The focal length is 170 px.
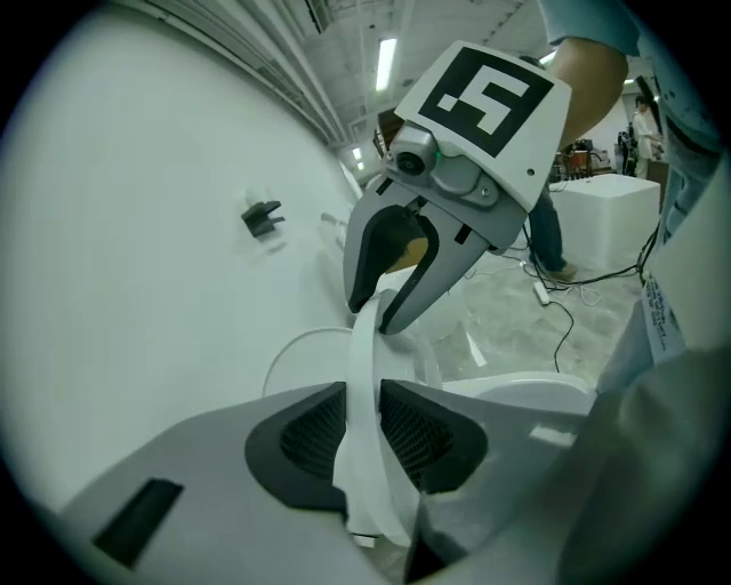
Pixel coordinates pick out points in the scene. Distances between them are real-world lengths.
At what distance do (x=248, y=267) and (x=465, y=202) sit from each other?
0.631 m

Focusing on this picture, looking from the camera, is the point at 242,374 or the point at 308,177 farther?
the point at 308,177

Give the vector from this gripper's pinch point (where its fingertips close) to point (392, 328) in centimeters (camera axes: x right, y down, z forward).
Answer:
(1.3, -2.7, 1.7)

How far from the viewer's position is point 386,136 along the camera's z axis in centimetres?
345.6

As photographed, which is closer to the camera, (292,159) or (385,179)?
(385,179)

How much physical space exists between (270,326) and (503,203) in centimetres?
62.9

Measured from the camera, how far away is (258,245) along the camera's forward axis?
59.9 cm

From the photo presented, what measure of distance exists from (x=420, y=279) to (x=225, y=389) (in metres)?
0.492

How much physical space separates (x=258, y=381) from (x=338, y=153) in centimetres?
526.2

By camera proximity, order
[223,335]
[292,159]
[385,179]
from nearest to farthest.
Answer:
[385,179]
[223,335]
[292,159]

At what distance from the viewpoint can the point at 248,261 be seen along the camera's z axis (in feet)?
1.742

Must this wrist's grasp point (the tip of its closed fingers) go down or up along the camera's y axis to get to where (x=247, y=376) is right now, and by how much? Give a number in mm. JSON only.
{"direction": "down", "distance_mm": 174}

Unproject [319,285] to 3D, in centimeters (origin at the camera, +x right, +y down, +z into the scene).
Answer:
(-25.5, -4.6, 95.3)

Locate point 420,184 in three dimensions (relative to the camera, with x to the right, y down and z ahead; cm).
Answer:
(3.5, -6.7, 9.3)

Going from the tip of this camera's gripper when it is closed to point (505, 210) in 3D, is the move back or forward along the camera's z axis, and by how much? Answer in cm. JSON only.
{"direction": "back", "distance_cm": 3.5}

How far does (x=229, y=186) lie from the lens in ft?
1.650

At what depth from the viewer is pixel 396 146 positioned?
0.075m

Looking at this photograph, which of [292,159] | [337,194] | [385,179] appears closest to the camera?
[385,179]

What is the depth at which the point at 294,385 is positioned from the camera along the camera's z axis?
0.195 metres

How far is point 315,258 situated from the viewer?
40.04 inches

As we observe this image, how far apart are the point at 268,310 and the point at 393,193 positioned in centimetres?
58.3

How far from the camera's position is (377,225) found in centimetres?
12.8

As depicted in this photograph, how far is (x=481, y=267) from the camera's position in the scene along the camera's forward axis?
1447 mm

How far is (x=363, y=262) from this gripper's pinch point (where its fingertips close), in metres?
0.082

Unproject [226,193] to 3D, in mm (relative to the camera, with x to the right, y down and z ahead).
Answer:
(-513, -371, 488)

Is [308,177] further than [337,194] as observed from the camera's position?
No

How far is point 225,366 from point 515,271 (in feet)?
6.210
